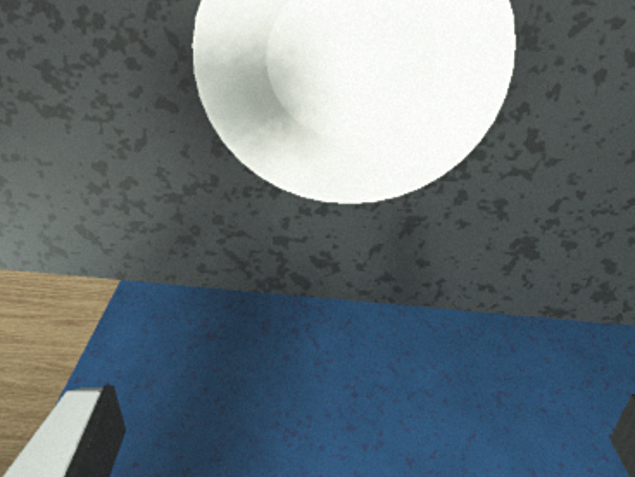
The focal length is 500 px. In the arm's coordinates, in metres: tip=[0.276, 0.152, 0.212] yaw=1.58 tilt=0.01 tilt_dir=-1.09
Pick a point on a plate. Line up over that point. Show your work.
Plate: pixel (354, 45)
Where the gripper would land: (344, 79)
Gap right in the image ≈ 0.004 m
Gap up in the image ≈ 0.017 m
Image right, in the arm's axes = (cos(yaw), sin(yaw)) = (cos(1.58), sin(1.58)) = (-0.009, 1.000)
Image up, in the arm's axes = (-sin(yaw), cos(yaw)) = (-1.000, -0.009)
Move = gap right × image right + gap up × image up = 0.004 × (-0.009, 1.000) + 0.017 × (-1.000, -0.009) = (-0.017, 0.004) m
New position = tip + move = (0.276, 0.152) + (-0.017, 0.004) = (0.259, 0.156) m
Length of the move = √((-0.017)² + 0.004²) = 0.017 m
Lined up already (within 0.02 m)? 0.017 < 0.02, so yes
